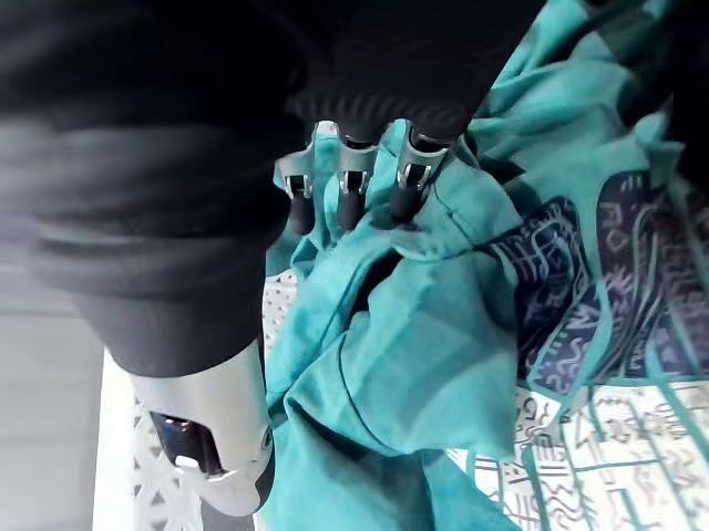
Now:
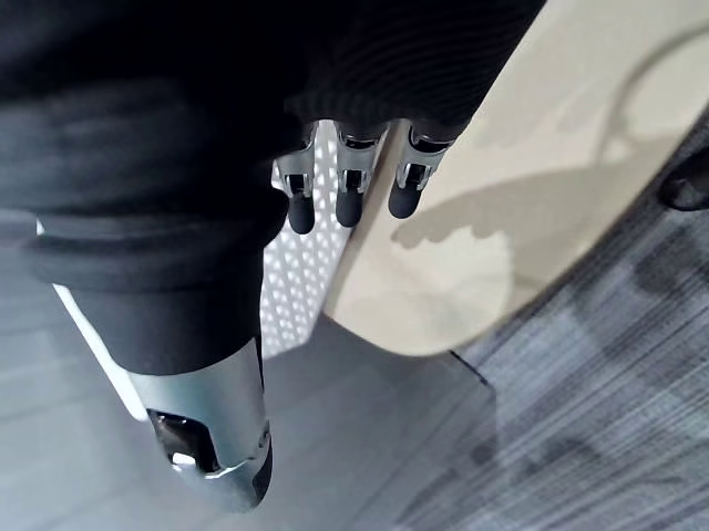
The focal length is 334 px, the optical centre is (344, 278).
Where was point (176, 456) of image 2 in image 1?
on the gripper
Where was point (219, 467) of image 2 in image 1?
on the gripper
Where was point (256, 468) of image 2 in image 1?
on the gripper
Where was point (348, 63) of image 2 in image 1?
on the gripper
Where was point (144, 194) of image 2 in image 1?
on the gripper
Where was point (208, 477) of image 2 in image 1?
on the gripper
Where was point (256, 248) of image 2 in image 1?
on the gripper
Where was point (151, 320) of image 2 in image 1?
on the gripper
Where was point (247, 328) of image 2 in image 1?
on the gripper
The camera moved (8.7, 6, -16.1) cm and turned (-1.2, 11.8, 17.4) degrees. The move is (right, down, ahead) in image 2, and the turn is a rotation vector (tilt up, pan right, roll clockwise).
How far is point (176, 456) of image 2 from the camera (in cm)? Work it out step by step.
Match in image 1: it moves with the camera, so can't triangulate
Depth by eye ≈ 7.4 cm
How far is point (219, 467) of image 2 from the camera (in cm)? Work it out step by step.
Match in image 1: it moves with the camera, so can't triangulate
Depth by eye ≈ 7.7 cm
